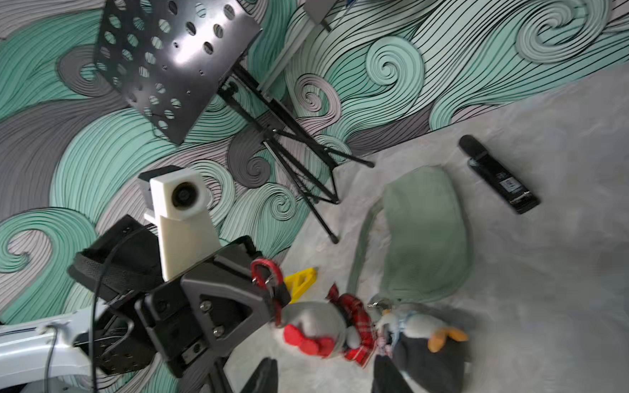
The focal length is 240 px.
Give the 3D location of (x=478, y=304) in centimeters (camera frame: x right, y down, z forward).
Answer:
(20.9, 12.8, 30.1)

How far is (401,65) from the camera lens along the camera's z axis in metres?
0.576

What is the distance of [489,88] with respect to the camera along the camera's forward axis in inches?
19.40

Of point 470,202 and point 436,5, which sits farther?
point 436,5

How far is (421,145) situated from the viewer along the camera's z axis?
21.89 inches

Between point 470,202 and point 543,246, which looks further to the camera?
point 470,202

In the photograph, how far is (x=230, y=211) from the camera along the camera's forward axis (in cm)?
76.5

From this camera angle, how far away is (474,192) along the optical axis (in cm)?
38.6

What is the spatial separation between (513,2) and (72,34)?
946 mm

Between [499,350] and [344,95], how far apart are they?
654mm

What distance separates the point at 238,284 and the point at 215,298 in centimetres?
2.7

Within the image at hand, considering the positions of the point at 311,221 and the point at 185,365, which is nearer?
the point at 185,365

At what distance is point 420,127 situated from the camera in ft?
2.031

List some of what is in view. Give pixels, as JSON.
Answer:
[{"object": "plush decoration", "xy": [317, 331]}]

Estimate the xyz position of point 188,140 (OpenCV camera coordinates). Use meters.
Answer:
(-0.365, -0.154, 0.706)

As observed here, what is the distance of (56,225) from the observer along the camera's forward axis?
1.888 ft

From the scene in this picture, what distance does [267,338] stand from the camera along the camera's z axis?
58.8cm

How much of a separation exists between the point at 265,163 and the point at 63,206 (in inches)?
19.54
